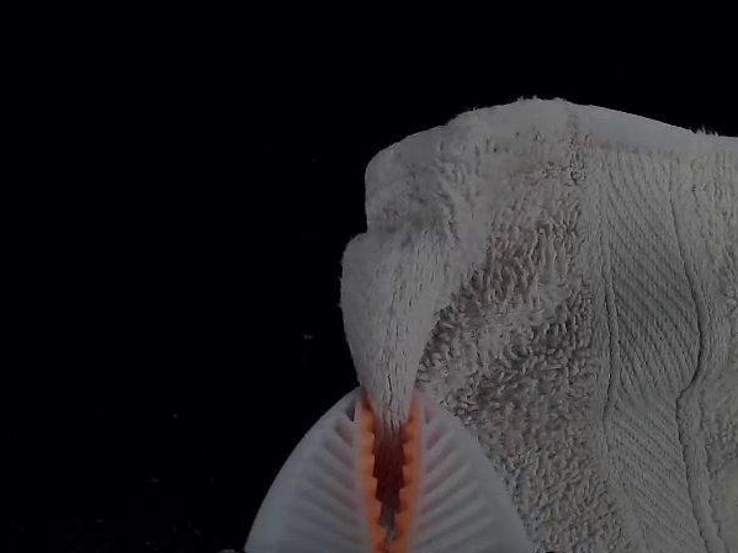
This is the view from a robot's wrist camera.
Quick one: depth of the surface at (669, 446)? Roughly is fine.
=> ~15 cm
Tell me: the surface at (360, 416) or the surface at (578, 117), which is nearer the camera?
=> the surface at (360, 416)
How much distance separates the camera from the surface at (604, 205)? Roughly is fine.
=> ~16 cm
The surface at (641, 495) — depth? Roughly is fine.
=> ~15 cm
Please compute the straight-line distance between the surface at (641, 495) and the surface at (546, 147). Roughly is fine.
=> ~9 cm
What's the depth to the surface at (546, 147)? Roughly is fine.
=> ~15 cm
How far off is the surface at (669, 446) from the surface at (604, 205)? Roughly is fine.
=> ~6 cm
